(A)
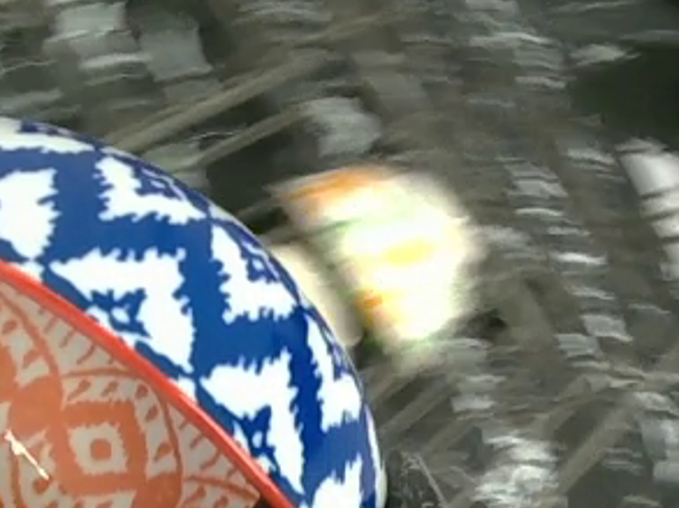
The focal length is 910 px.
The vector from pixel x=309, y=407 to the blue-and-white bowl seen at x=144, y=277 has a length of 2.3 centimetres.
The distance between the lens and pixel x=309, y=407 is 9.9 centimetres.
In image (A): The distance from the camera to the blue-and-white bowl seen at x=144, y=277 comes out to 8.9 centimetres.
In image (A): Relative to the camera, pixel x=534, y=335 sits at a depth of 63.1 centimetres.
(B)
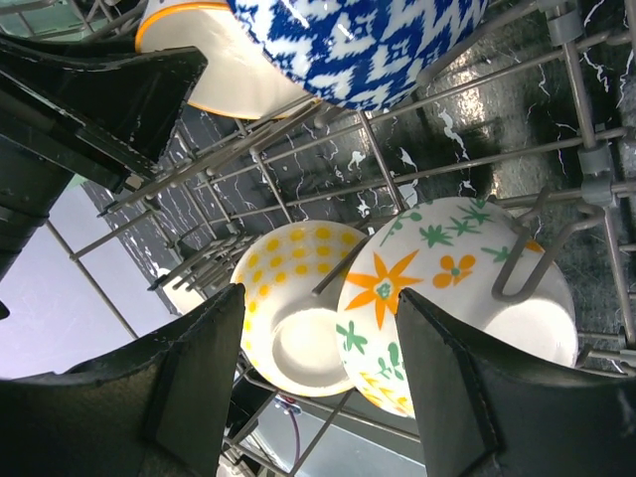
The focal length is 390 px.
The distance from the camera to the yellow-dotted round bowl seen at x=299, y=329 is 21.4 centimetres.
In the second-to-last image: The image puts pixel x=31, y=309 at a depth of 15.8 centimetres.
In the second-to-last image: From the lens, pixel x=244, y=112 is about 56.5 centimetres away.
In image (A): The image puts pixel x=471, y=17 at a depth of 68.0 centimetres.
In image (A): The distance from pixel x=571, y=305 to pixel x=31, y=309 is 54.7 centimetres.
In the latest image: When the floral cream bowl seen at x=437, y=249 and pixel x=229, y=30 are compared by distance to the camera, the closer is the floral cream bowl seen at x=437, y=249.
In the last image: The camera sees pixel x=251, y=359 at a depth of 23.7 centimetres.
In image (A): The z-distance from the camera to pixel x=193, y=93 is 55.1 centimetres.
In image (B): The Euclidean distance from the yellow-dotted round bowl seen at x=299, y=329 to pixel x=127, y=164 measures 13.2 centimetres.
